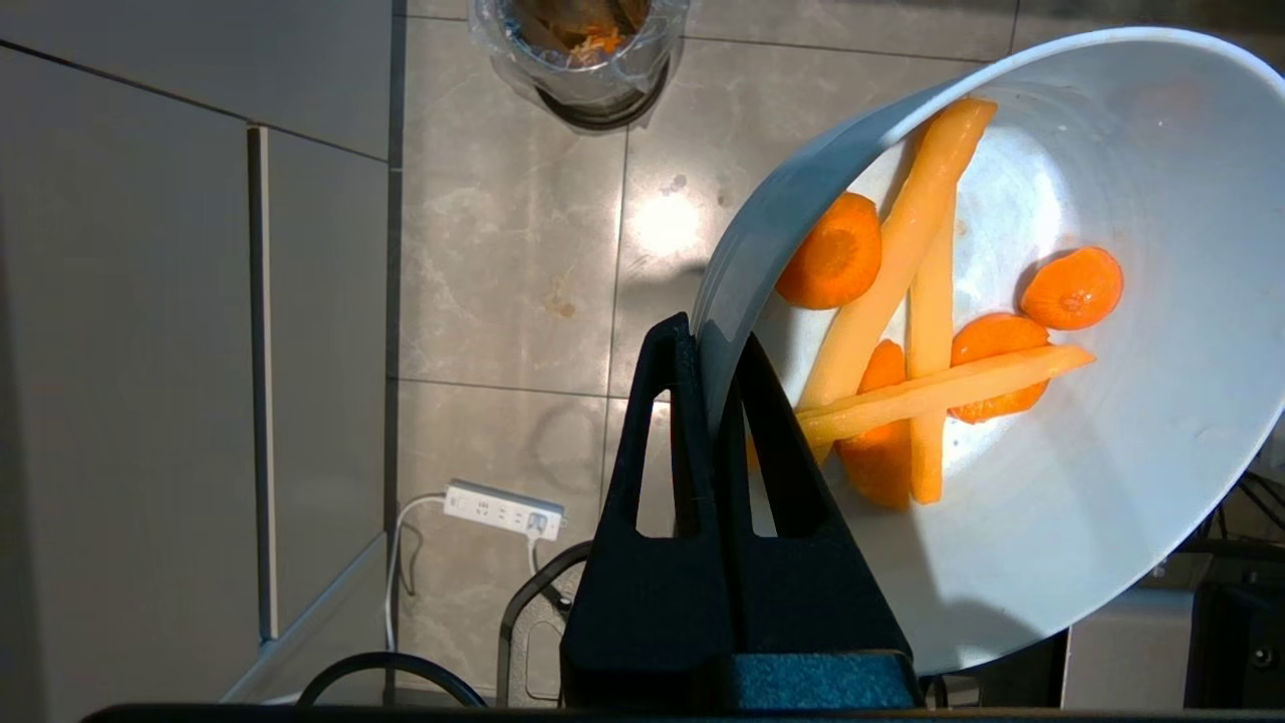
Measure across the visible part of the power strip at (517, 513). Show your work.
Real size: about 21.5 cm
Edges: (444, 495), (561, 524)
Apparent size = sqrt((561 - 444)^2 + (524 - 495)^2) = 121 px
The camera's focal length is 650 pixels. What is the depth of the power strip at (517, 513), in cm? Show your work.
Distance = focal length * real size / apparent size = 650 * 21.5 / 121 = 115.5 cm
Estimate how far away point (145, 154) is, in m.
0.521
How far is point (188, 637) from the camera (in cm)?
62.7
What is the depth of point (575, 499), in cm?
118.7
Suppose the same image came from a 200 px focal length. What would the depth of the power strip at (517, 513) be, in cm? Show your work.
Distance = focal length * real size / apparent size = 200 * 21.5 / 121 = 35.5 cm
